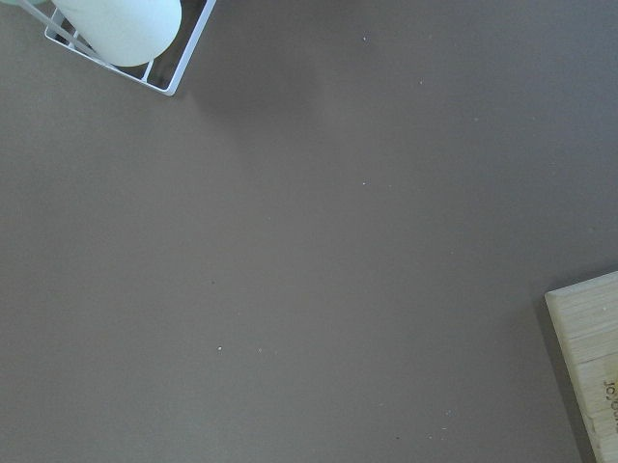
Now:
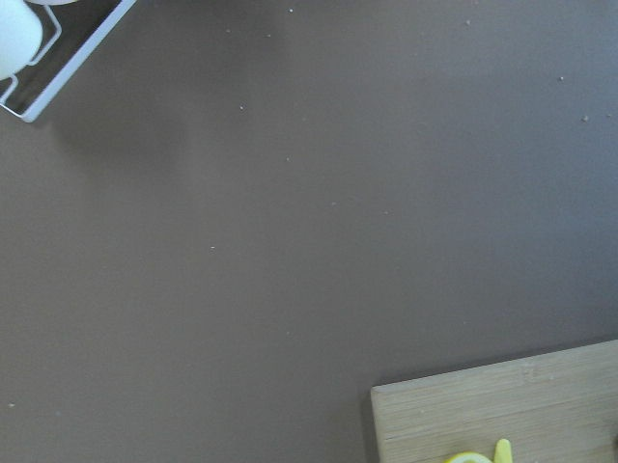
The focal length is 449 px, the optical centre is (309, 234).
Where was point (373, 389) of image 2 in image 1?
[548, 294]
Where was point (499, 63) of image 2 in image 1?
out of view
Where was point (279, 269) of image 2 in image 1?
[432, 192]
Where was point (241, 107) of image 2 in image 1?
[364, 36]
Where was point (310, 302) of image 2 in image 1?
[468, 219]
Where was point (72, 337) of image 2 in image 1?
[254, 285]
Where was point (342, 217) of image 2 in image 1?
[487, 128]
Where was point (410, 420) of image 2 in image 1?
[593, 318]
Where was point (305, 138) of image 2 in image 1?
[435, 54]
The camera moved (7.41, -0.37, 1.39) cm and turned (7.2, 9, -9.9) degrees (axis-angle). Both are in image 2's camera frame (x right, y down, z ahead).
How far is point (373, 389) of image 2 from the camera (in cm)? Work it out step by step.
In image 1: (548, 294)
Lens distortion: small
With the camera's turn undone = (548, 294) rotated by (-7.2, -9, 9.9) degrees = (452, 380)
Shift in x = 452 − 373 = 79 px
Pixels from centre = 452 − 309 = 143 px
Depth = (focal length × move right − pixels from centre × move ahead) / shift = (449 × 7.41 − 143 × 1.39) / 79 = (3327.09 − 198.77) / 79 = 3128.32 / 79 = 39.6 cm
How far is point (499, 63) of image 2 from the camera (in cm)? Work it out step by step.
In image 1: out of view, so can't triangulate
Estimated depth ≈ 46.0 cm
